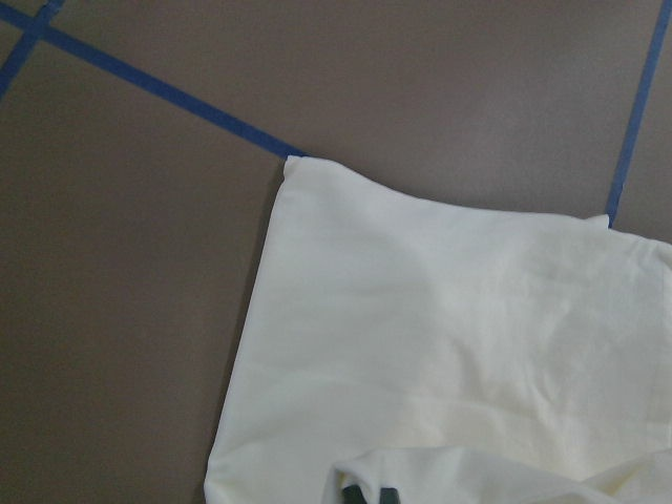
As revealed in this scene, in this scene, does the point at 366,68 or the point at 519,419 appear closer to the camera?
the point at 519,419

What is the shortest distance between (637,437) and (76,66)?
0.434 metres

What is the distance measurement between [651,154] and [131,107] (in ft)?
1.239

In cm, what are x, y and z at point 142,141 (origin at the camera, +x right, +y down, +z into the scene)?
(-11.9, -7.0, 29.9)

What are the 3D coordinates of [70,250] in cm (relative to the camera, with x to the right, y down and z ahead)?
(-15.3, -0.3, 28.1)

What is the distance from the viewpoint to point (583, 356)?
33.0cm

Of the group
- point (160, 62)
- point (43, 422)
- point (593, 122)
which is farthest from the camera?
point (593, 122)

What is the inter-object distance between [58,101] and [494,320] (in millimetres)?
303

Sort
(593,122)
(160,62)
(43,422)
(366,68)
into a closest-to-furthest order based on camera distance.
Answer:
(43,422) < (160,62) < (366,68) < (593,122)

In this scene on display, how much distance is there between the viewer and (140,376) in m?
0.278

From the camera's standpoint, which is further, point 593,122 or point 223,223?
point 593,122

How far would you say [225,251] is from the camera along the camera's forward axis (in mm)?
298

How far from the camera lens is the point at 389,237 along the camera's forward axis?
1.007ft

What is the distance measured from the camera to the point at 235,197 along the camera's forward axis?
0.305 metres

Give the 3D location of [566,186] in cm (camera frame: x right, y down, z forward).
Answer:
(16.8, -5.0, 35.6)

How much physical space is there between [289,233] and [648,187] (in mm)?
278

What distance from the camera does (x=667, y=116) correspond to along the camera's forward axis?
1.265ft

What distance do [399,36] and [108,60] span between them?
0.194 m

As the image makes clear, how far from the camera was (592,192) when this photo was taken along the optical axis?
36.0cm

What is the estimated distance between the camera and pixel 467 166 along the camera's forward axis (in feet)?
1.120

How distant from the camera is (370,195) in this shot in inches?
12.18

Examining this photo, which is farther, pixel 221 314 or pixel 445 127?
pixel 445 127

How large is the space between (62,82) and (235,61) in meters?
0.105
